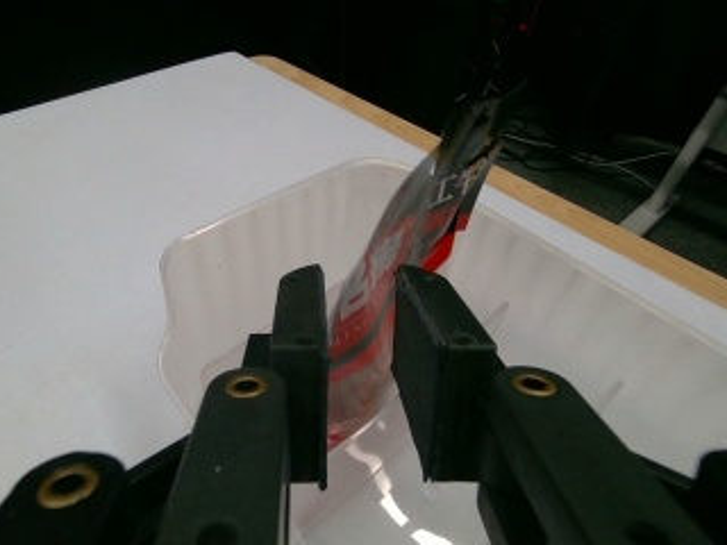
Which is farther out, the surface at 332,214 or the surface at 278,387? The surface at 332,214
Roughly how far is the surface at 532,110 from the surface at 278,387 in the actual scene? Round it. Roughly 211 cm
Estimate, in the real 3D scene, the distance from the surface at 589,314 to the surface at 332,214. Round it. Roughly 12 cm
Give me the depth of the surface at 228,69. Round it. Roughly 50 cm
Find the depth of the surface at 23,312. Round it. Roughly 26 cm
